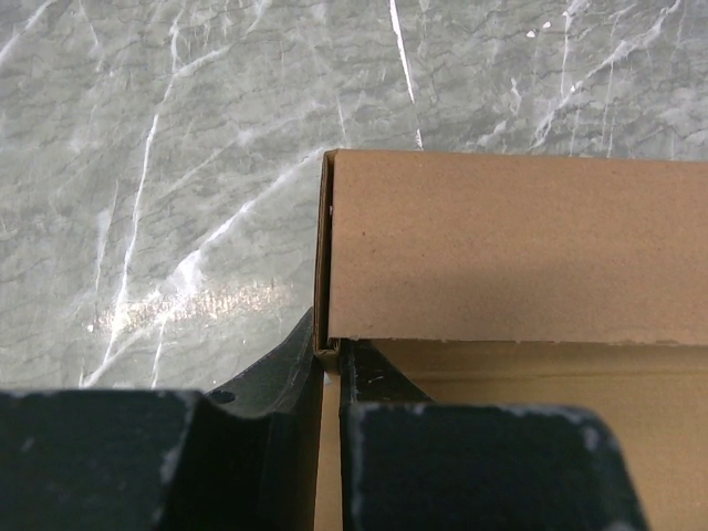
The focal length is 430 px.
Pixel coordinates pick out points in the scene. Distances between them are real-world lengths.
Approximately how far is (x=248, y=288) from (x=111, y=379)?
0.07 m

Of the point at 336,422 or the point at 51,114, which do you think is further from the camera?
the point at 51,114

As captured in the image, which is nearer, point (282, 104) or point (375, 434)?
point (375, 434)

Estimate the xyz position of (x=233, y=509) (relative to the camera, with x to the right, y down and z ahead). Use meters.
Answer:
(-0.013, 0.025, 0.045)

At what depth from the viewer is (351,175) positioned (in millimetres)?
107

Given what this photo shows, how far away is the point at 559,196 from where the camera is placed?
106 mm

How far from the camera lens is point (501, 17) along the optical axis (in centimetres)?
22.1

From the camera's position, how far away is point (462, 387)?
0.19 metres

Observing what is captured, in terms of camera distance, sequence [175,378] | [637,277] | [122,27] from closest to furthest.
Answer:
[637,277], [175,378], [122,27]

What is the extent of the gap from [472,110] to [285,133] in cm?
9.2

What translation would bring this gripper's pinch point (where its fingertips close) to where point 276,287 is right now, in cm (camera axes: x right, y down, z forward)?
(-2.8, -0.9, 4.1)

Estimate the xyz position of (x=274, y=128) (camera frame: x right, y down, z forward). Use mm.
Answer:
(-36, -65, 202)

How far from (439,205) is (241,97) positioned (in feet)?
0.46

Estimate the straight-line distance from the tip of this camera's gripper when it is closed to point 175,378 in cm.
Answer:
8.1

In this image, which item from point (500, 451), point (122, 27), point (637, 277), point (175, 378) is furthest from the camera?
point (122, 27)

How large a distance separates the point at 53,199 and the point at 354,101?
0.14 metres

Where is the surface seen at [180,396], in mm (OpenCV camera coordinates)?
(-14, 10, 34)

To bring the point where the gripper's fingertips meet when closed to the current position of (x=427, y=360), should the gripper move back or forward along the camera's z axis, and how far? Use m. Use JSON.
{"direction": "forward", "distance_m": 0.038}

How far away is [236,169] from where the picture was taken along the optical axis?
197mm

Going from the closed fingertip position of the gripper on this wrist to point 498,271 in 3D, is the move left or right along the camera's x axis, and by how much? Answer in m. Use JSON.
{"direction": "right", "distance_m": 0.039}

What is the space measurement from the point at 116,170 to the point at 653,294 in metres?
0.20

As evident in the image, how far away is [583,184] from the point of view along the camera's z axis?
0.11m

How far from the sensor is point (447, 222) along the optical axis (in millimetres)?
103

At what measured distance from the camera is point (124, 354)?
181 millimetres

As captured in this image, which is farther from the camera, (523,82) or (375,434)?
(523,82)

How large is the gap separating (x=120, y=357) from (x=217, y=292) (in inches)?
1.90

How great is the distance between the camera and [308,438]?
8.2 centimetres
